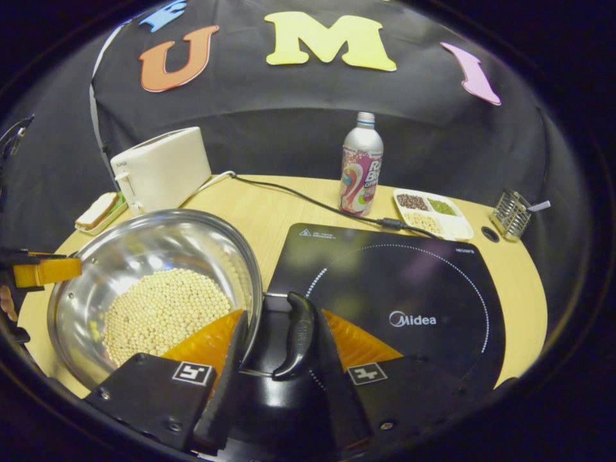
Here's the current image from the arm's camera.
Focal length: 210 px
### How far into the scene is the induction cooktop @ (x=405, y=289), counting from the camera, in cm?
17.2 centimetres

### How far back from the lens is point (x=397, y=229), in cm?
31.2 centimetres

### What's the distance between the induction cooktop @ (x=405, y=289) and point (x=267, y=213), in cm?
26.4 centimetres

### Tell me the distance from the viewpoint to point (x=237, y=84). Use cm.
41.9 centimetres

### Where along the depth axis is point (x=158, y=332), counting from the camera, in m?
0.153 metres

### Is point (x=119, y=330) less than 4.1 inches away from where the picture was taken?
no

